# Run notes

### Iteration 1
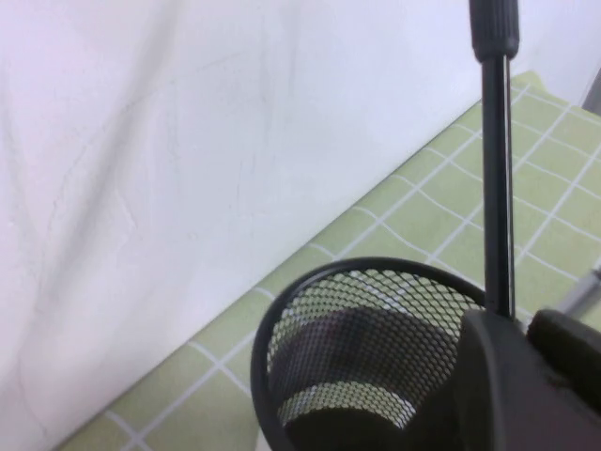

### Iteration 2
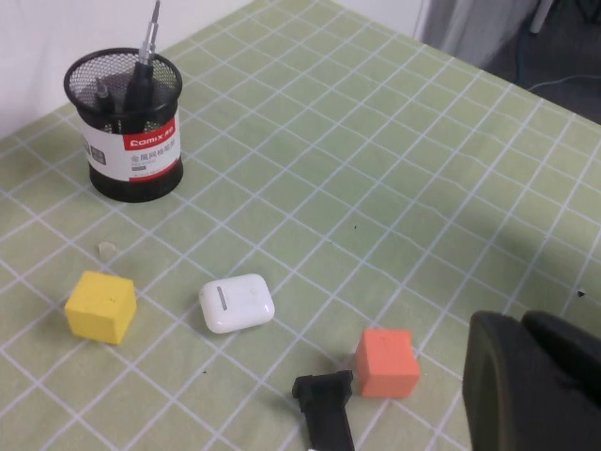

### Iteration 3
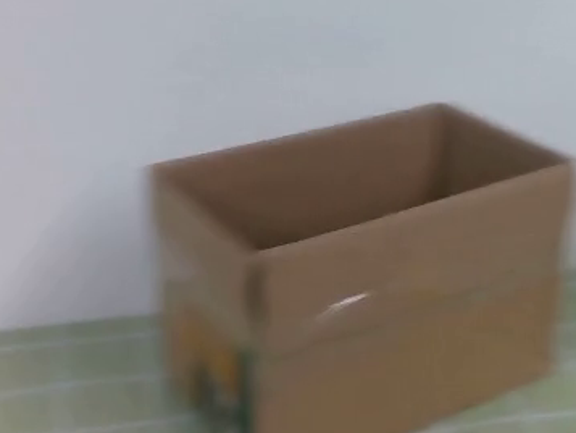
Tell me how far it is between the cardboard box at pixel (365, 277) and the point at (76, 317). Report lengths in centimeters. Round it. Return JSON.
{"value_cm": 24}
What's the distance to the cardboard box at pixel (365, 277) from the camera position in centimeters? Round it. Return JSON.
{"value_cm": 44}
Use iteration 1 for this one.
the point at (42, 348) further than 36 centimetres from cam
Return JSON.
{"value": false}
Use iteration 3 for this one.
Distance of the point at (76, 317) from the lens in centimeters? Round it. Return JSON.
{"value_cm": 61}
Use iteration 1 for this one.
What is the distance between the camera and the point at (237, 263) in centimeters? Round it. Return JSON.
{"value_cm": 29}
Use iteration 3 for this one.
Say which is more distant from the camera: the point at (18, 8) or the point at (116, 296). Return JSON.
{"value": "point at (116, 296)"}
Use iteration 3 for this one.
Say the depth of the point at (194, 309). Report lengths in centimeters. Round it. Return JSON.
{"value_cm": 50}
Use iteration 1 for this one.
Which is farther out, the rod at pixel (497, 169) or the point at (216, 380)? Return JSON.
{"value": "point at (216, 380)"}
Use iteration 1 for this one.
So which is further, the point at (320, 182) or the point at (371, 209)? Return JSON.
{"value": "point at (371, 209)"}
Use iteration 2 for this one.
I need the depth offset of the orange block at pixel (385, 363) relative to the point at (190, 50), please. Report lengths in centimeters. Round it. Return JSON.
{"value_cm": -29}
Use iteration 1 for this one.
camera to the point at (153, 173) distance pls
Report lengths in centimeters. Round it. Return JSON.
{"value_cm": 21}
